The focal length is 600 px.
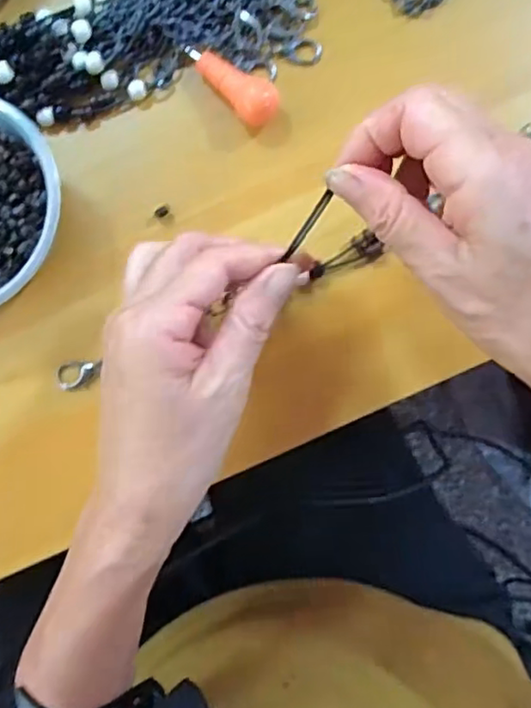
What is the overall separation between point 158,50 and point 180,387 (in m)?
0.200

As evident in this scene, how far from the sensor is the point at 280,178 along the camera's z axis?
31.6 centimetres

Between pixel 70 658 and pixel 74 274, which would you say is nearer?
pixel 70 658

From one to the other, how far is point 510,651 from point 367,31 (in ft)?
1.273

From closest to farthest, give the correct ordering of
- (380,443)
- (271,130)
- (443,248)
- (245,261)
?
(443,248) < (245,261) < (271,130) < (380,443)

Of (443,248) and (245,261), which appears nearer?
(443,248)

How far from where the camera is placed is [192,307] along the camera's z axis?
23.5 cm

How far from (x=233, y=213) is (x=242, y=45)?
0.311 ft

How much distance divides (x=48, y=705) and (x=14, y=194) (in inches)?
9.07

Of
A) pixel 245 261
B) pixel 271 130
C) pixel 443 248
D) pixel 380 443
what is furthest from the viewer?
pixel 380 443

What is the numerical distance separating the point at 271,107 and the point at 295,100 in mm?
21

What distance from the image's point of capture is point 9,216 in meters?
0.296

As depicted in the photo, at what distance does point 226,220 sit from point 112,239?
0.208ft

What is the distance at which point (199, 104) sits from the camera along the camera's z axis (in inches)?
12.53

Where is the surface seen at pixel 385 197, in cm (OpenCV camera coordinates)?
(4.5, -6.1, 22.9)

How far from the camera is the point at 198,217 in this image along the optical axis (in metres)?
0.319

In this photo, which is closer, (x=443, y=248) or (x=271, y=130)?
(x=443, y=248)

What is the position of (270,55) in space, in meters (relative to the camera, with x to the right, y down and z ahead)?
(0.002, -0.167, 0.317)

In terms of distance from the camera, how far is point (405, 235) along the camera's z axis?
227 mm

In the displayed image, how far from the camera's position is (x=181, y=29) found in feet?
1.005

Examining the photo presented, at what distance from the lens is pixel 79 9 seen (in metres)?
0.297

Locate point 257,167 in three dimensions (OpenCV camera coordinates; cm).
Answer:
(-0.5, -10.3, 31.8)

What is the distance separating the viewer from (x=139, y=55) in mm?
315
